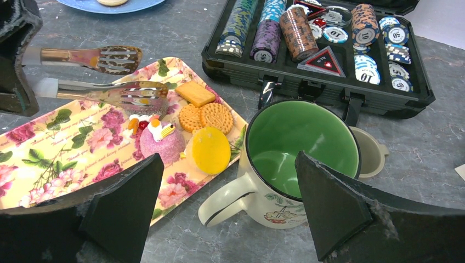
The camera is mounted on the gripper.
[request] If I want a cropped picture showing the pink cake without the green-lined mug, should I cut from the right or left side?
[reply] right
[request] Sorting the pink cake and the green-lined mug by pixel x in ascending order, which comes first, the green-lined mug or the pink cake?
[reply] the pink cake
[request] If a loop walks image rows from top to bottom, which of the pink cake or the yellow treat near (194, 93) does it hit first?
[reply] the yellow treat
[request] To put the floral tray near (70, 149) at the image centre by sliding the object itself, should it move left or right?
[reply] right
